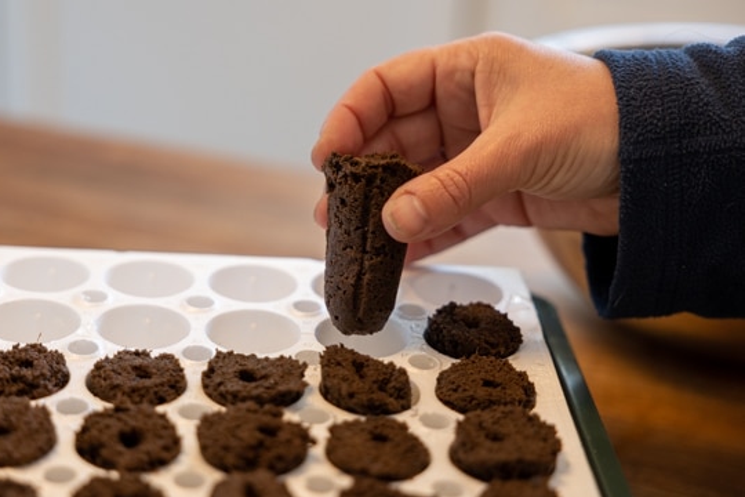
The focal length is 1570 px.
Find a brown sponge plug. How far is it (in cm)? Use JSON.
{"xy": [362, 240], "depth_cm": 51.5}
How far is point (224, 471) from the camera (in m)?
0.456
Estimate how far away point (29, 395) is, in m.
0.487
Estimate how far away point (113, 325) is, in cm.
55.2
